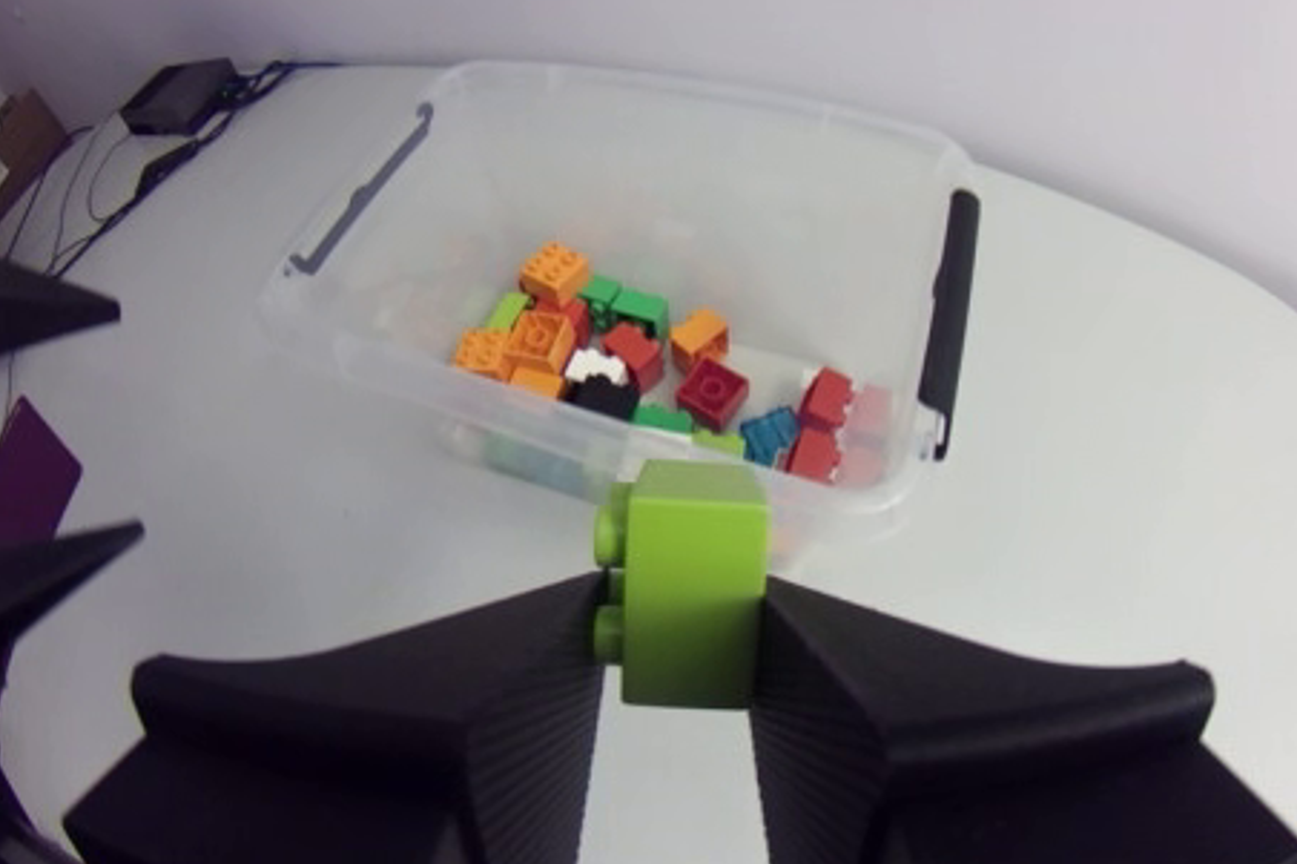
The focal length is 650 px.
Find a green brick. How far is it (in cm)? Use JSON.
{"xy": [681, 523], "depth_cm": 9.3}
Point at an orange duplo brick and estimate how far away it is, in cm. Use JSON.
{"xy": [552, 276], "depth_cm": 38.4}
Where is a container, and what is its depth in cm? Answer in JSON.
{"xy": [761, 205], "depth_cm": 31.9}
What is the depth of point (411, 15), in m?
0.58
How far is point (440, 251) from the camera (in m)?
0.35
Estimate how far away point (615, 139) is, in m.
0.32
